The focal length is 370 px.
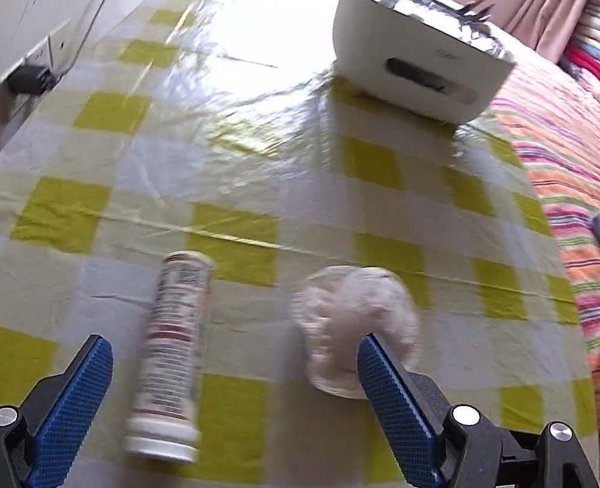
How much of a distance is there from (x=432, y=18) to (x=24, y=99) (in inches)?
25.29

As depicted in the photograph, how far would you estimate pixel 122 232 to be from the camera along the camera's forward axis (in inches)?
8.31

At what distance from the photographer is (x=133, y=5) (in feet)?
2.76

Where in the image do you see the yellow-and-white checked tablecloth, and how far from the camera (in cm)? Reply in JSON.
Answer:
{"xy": [231, 153], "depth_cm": 28.0}

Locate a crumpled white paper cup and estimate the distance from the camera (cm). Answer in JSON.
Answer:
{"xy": [352, 319], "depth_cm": 18.5}

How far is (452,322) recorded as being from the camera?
0.25 m

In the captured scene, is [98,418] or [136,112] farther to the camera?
[136,112]

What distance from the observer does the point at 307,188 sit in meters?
0.28

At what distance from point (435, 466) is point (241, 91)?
1.117ft

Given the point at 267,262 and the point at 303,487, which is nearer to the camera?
the point at 303,487

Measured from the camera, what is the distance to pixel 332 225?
10.51 inches

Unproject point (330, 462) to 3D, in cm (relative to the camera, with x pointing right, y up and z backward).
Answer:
(2.1, -11.5, -17.3)

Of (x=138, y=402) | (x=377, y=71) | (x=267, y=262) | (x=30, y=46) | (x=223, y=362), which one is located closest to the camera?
(x=138, y=402)

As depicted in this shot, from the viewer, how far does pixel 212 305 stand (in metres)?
0.20

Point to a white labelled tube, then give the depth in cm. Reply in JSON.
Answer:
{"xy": [171, 358], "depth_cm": 15.2}

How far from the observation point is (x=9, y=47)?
39.1 centimetres

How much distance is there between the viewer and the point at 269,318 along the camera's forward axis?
0.690ft

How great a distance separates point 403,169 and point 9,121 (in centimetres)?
60.8

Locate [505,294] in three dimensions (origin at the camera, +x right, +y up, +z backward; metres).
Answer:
(0.183, -0.042, -0.287)

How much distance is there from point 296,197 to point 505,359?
20.7cm

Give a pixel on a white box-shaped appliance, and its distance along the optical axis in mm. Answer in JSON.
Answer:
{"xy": [418, 56], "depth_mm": 324}
